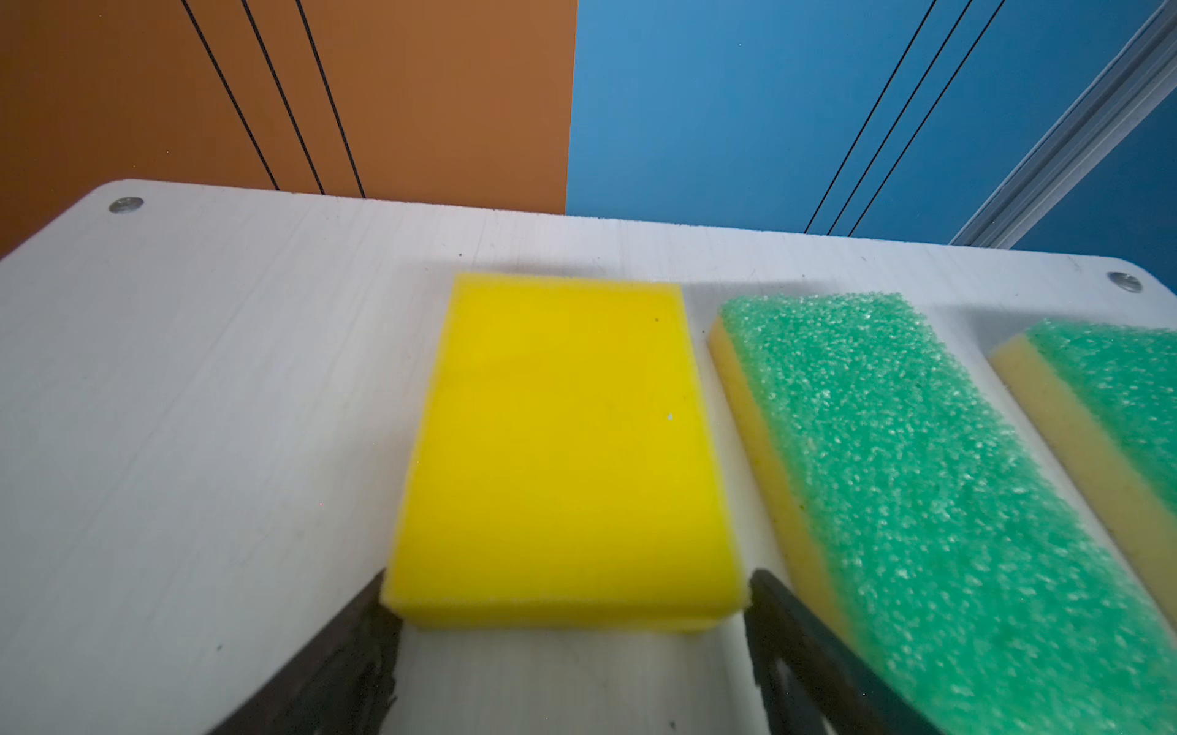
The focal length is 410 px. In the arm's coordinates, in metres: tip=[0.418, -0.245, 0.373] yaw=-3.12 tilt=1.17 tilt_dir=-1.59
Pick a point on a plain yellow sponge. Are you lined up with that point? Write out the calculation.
Plain yellow sponge: at (561, 446)
Going straight down, the gripper lands at: (571, 598)
Gap right in the picture ≈ -0.004 m
Gap up in the picture ≈ 0.025 m
Picture right, in the arm's axes = (cos(yaw), sin(yaw)) = (cos(-3.12), sin(-3.12)) = (-1.000, -0.022)
Picture up, in the arm's axes = (-sin(yaw), cos(yaw)) = (0.022, -1.000)
Move = gap right × picture right + gap up × picture up = -0.004 × (-1.000, -0.022) + 0.025 × (0.022, -1.000) = (0.005, -0.025) m
Goal = tip + move = (0.418, -0.245) + (0.005, -0.025) = (0.423, -0.270) m
Distance to move = √(0.005² + (-0.025)²) = 0.025 m
Lined up (within 0.02 m)? 0.025 ≥ 0.02, so no
